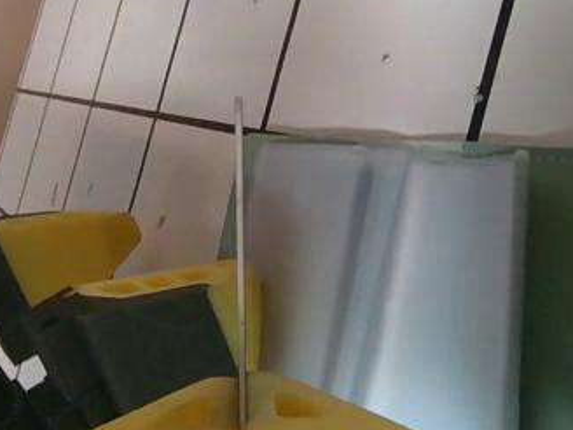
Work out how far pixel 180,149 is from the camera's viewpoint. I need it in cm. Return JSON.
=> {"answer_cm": 31.7}
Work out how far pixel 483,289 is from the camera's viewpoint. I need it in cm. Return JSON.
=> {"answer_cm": 17.5}
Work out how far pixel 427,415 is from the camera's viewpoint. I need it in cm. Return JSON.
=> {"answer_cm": 17.9}
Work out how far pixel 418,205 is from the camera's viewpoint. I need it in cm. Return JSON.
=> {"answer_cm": 18.9}
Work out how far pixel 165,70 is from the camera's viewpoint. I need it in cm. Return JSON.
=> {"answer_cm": 34.9}
